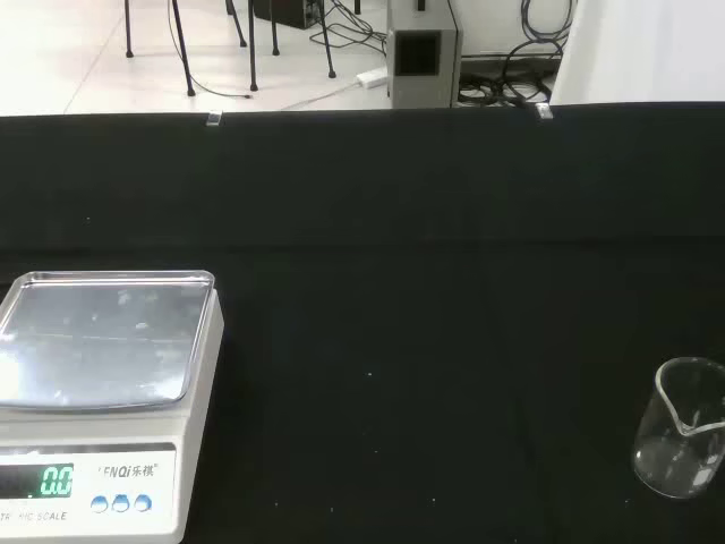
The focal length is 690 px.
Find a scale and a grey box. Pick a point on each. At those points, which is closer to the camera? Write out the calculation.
Scale: pixel (105, 397), depth ≈ 53.9 cm
Grey box: pixel (421, 51), depth ≈ 215.6 cm
Depths: 53.9 < 215.6
Closer: scale
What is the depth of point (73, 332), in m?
0.59
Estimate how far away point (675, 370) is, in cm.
57.3
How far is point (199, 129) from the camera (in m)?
1.01
